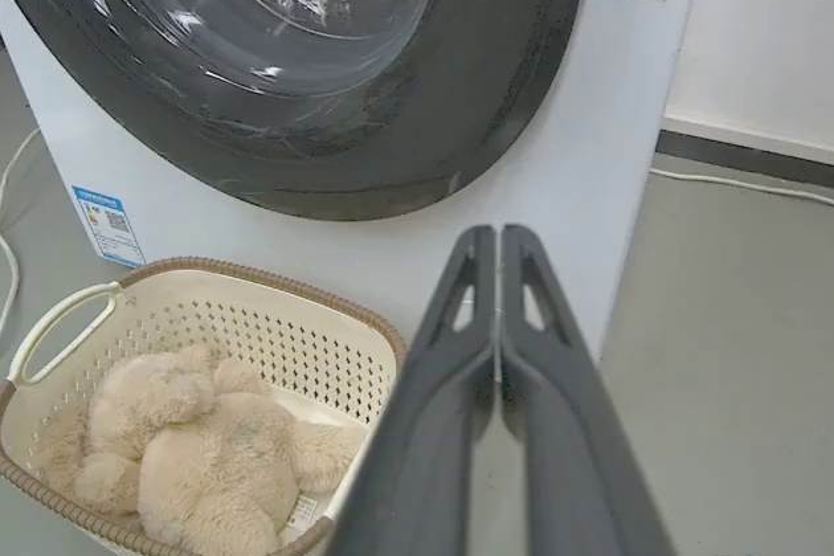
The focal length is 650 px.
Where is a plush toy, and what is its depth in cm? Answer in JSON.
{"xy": [205, 460], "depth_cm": 50.6}
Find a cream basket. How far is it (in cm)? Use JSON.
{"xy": [323, 350], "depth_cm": 61.9}
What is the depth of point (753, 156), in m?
1.00
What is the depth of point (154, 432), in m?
0.53
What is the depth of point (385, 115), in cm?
46.9
